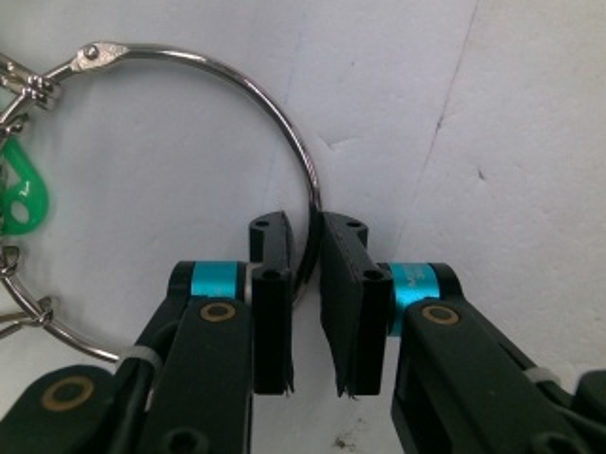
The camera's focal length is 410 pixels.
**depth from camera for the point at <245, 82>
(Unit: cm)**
9 centimeters.

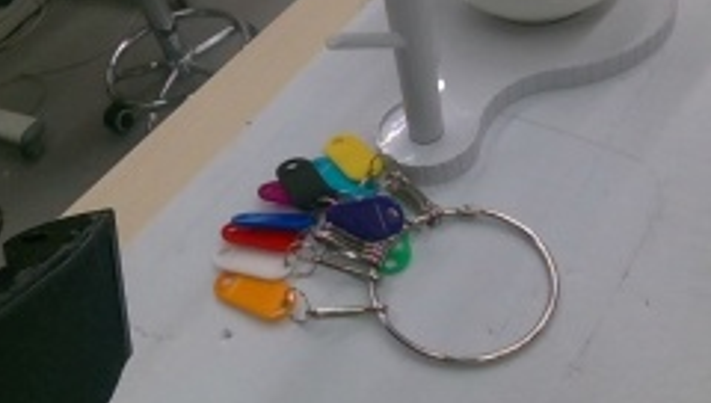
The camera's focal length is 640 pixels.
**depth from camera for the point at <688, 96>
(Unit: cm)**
36 centimeters.

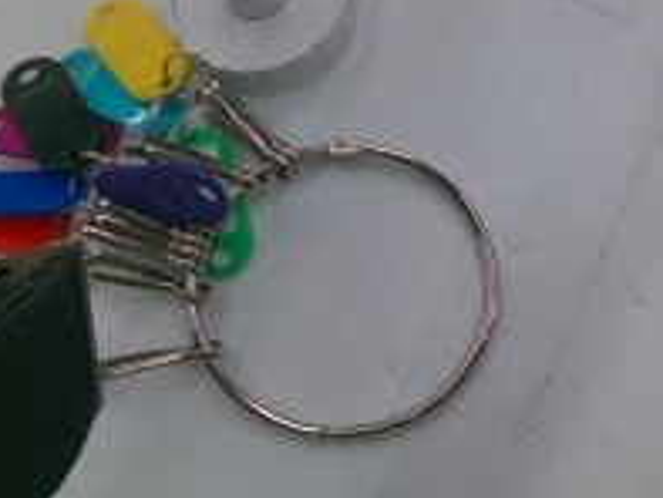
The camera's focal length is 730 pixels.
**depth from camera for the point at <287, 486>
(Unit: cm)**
20 centimeters.

